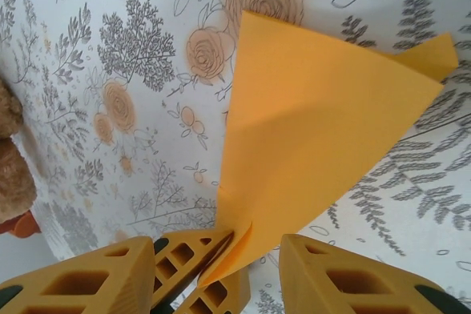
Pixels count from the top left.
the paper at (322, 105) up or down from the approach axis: up
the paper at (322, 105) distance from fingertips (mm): 71
